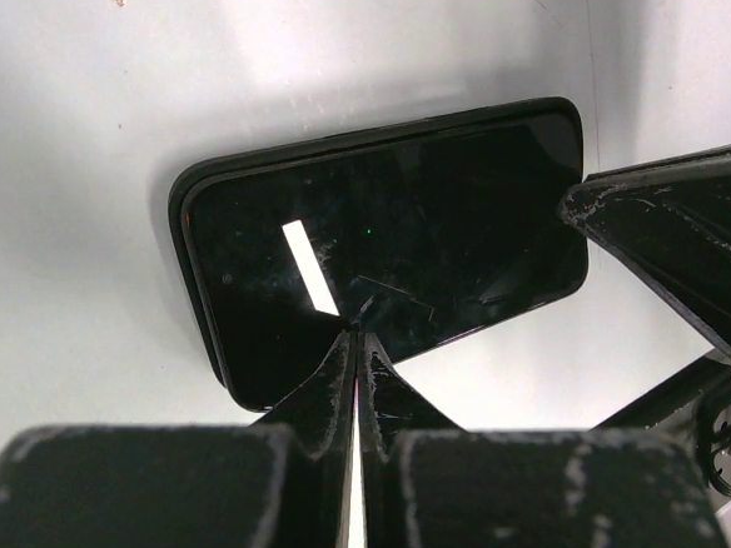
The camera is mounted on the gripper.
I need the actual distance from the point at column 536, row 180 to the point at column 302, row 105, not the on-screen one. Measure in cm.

9.0cm

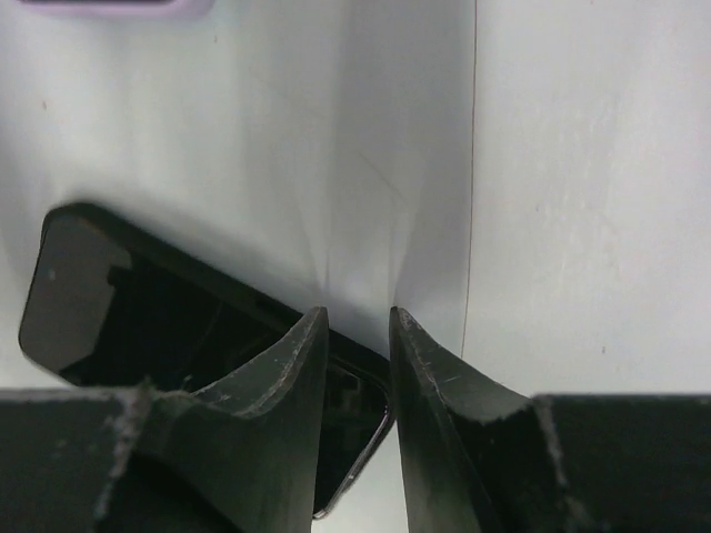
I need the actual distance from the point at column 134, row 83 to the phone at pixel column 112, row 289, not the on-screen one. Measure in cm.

8.1cm

